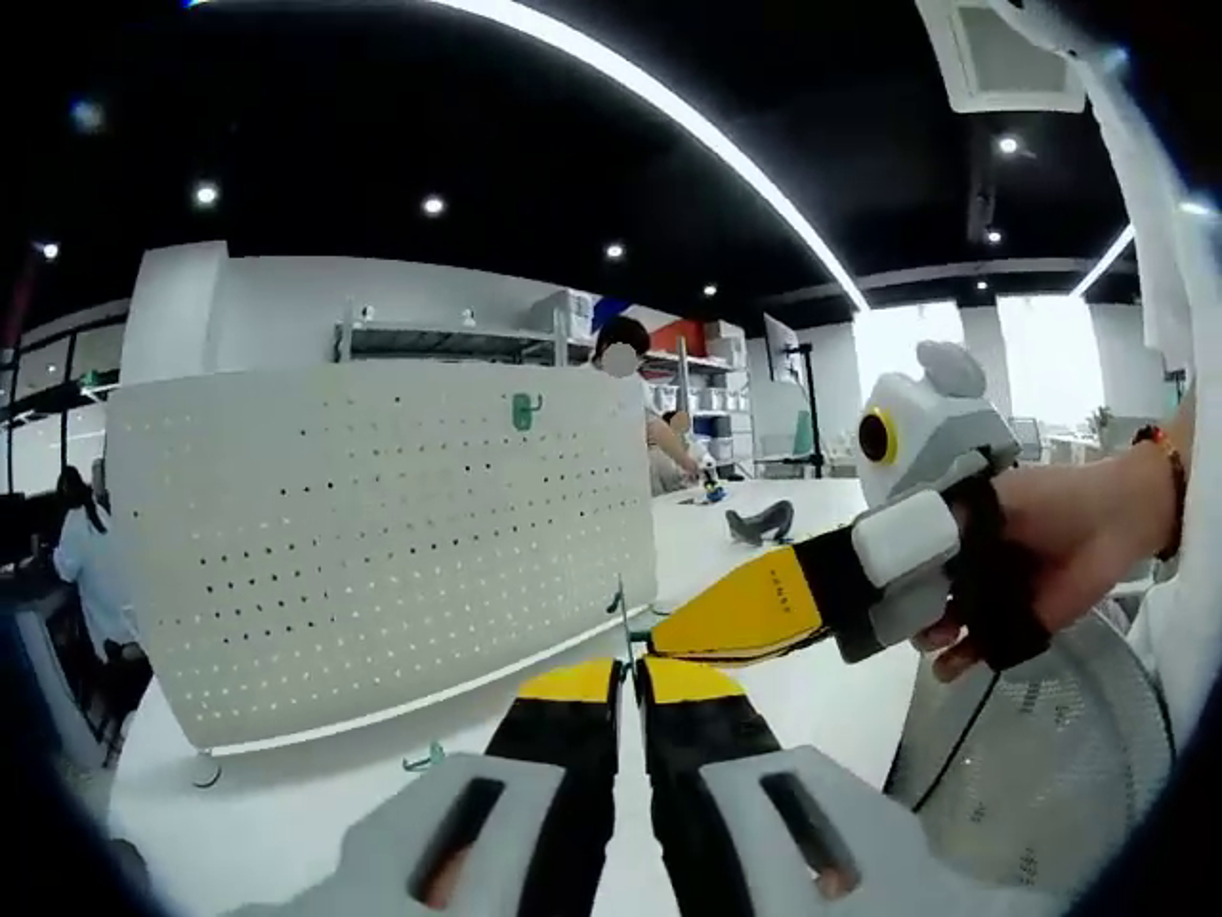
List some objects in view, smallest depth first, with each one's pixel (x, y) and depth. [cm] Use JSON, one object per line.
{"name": "black curved object", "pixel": [778, 518], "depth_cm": 93.3}
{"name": "metal storage shelf", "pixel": [369, 341], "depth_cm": 201.0}
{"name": "white storage bin", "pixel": [573, 310], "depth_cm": 301.1}
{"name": "metal storage shelf", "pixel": [663, 360], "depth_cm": 385.4}
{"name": "white storage bin", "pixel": [720, 449], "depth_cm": 453.1}
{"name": "white storage bin", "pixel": [720, 329], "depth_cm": 487.3}

